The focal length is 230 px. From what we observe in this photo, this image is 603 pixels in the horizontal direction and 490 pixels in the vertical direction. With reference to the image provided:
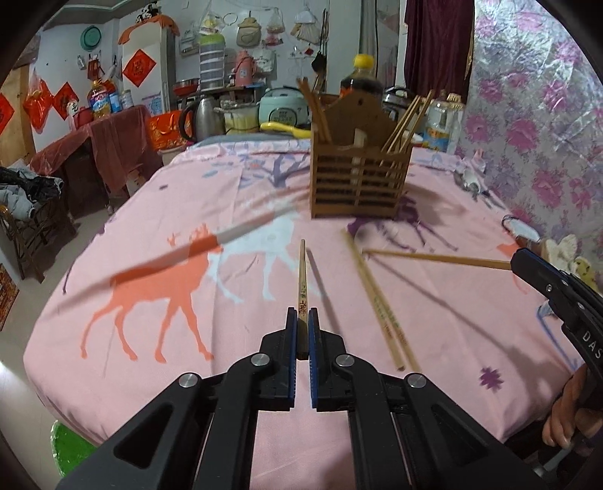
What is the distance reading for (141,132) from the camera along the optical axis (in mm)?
1431

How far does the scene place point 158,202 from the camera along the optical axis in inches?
15.42

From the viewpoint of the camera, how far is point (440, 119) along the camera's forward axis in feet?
2.264

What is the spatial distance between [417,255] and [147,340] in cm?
34.3

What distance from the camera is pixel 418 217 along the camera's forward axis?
14.56 inches

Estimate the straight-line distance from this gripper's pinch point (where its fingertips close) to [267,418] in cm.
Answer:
9.6

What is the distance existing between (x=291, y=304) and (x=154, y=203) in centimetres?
36.0

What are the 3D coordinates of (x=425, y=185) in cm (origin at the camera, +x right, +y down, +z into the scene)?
(29.5, -17.1, 48.2)

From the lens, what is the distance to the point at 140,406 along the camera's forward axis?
13.2 centimetres

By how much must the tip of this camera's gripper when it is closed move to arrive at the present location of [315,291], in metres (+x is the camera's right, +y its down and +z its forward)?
(0.014, 0.002, 0.118)

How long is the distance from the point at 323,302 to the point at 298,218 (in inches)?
6.16

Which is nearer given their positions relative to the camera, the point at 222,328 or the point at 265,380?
the point at 265,380

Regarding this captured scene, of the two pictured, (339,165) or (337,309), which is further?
(339,165)

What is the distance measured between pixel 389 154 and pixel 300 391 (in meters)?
0.310

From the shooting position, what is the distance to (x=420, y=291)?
0.248 meters

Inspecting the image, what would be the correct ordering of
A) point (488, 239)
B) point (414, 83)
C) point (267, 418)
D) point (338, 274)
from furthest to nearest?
point (414, 83) → point (488, 239) → point (338, 274) → point (267, 418)

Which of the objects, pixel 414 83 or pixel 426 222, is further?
pixel 414 83

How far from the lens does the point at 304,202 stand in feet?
1.259

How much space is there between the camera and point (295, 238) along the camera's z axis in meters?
0.314

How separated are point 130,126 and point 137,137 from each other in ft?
0.463

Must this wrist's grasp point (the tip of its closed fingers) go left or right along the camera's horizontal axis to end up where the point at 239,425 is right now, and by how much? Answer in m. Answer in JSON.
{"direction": "left", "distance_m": 0.017}

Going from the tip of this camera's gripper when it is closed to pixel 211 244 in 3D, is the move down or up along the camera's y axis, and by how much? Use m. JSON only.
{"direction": "up", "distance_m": 0.051}

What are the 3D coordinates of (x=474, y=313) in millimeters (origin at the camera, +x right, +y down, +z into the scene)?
(209, 69, 220)

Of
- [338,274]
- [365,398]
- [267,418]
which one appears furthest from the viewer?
[338,274]

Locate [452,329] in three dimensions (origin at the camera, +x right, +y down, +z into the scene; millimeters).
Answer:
(163, 80, 206)

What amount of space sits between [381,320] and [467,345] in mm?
105

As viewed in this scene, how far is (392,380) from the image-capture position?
0.070 metres
